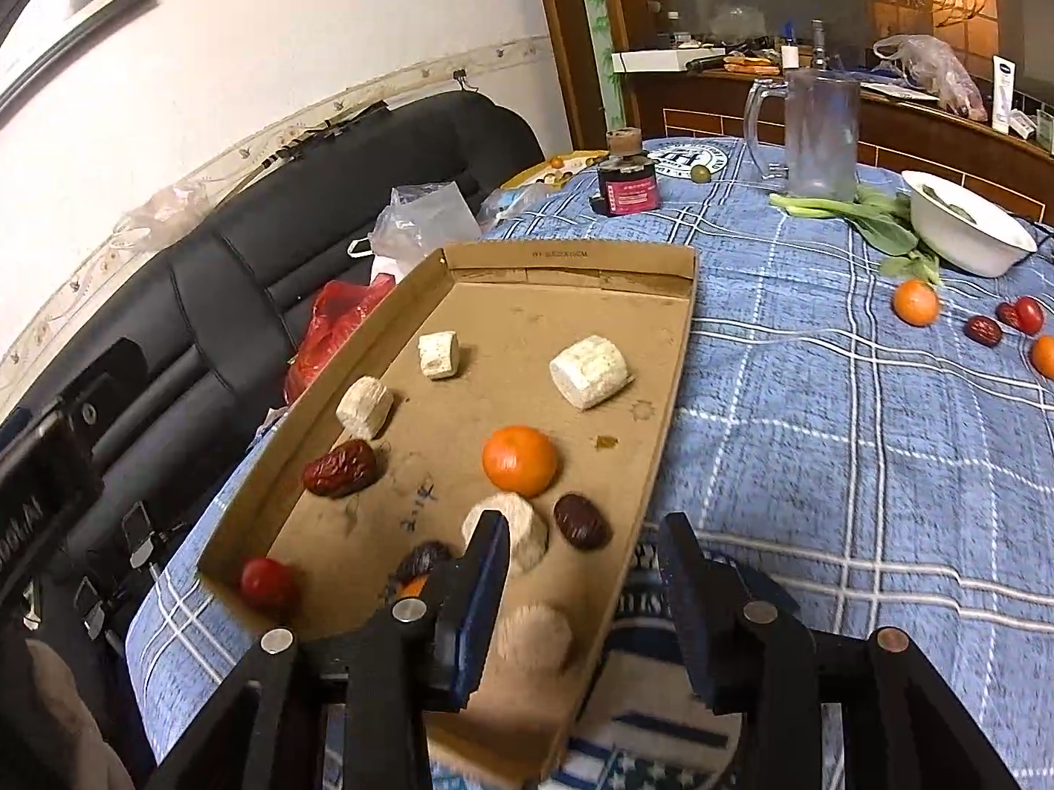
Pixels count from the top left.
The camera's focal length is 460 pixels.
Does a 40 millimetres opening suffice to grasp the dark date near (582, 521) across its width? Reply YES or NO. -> YES
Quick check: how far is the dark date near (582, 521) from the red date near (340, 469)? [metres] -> 0.131 metres
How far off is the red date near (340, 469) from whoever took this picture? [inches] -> 8.5 inches
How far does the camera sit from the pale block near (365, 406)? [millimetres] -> 243 millimetres
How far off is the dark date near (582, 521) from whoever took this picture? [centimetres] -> 18.4 centimetres
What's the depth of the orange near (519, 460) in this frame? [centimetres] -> 19.8 centimetres
